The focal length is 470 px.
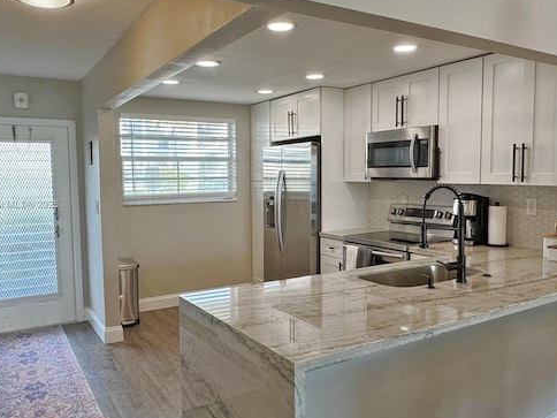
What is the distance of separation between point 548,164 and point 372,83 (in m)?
1.74

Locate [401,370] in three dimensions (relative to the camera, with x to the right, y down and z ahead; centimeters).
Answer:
(51, 67, 195)

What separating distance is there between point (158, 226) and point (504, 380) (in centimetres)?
381

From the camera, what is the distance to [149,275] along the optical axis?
5159 millimetres

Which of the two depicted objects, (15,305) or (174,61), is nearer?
(174,61)

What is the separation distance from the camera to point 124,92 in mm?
3348

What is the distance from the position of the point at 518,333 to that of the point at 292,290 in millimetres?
1185

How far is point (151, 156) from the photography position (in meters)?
5.10

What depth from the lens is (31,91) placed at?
14.8 feet

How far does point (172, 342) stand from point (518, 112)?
333 centimetres

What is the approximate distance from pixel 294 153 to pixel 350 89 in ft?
2.69

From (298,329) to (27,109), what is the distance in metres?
4.01

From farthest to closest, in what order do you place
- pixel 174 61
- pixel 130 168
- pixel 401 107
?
pixel 130 168 > pixel 401 107 > pixel 174 61

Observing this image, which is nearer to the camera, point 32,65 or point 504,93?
point 504,93

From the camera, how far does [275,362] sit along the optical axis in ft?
4.78

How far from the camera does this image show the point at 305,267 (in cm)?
457

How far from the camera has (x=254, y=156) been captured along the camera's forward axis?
5.64 meters

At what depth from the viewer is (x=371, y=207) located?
4.80 metres

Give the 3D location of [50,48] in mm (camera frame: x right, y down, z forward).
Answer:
(-1714, -1201, 3503)

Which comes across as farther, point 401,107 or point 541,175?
point 401,107

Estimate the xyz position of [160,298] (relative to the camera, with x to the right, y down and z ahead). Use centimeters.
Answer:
(-132, 100, 523)

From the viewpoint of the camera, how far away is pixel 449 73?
3563 millimetres

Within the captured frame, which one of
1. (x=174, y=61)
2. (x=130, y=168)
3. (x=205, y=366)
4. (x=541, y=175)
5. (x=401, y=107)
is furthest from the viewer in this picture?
(x=130, y=168)
